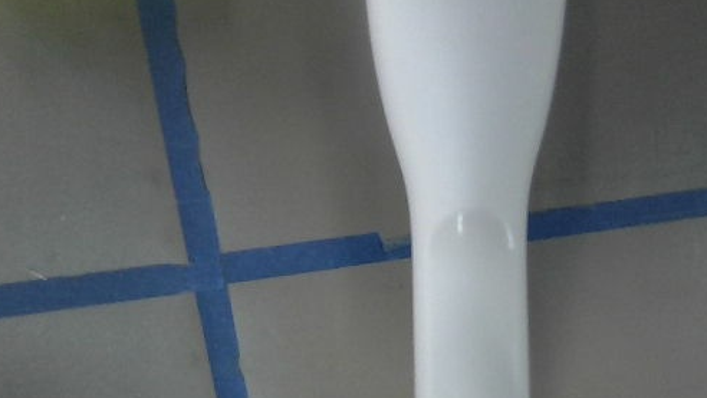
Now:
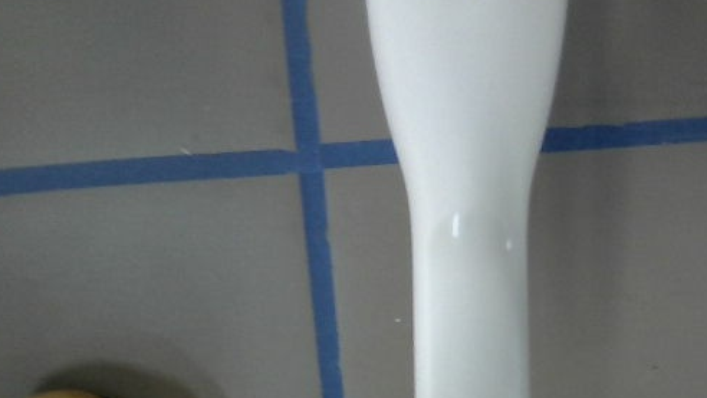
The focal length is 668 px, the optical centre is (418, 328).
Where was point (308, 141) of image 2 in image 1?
[204, 251]
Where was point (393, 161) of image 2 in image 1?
[316, 268]
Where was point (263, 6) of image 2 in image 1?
[131, 85]
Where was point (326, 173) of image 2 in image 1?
[231, 288]
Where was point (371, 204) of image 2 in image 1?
[293, 323]
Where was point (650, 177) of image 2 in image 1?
[629, 264]
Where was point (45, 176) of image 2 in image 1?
out of view
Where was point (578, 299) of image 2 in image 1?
out of view
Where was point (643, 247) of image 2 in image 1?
[625, 345]
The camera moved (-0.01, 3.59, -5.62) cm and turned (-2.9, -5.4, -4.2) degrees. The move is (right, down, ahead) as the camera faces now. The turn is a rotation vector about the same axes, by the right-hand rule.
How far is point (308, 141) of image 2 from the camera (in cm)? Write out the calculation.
Match in image 1: (204, 251)
Lens distortion: small
With the camera's turn undone = (204, 251) rotated by (2.9, 5.4, 4.2) degrees = (277, 206)
Disparity in y = 206 - 141 = 65 px
Pixels from centre = 206 - 328 = -122 px
Depth = (focal length * move down - pixels from centre * move ahead) / disparity = (668 * 3.59 - (-122) * (-5.62)) / 65 = (2398.12 - 685.64) / 65 = 1712.48 / 65 = 26.3 cm
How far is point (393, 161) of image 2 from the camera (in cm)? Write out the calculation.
Match in image 1: (316, 268)
Lens distortion: small
With the camera's turn undone = (316, 268) rotated by (2.9, 5.4, 4.2) degrees = (385, 229)
Disparity in y = 229 - 161 = 68 px
Pixels from centre = 229 - 328 = -99 px
Depth = (focal length * move down - pixels from centre * move ahead) / disparity = (668 * 3.59 - (-99) * (-5.62)) / 68 = (2398.12 - 556.38) / 68 = 1841.74 / 68 = 27.1 cm
